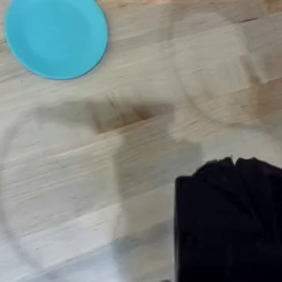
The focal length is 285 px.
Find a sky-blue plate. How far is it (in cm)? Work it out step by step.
Location: (56, 37)
Endpoints: (5, 39), (107, 39)
Size in pixels = 107 − 5 = 102 px
True size ≈ 11.5 cm
Depth = focal length × true size / size in pixels = 285 × 11.5 / 102 = 32.1 cm
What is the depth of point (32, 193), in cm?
34.4
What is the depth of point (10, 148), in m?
0.34
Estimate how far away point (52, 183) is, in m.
0.35
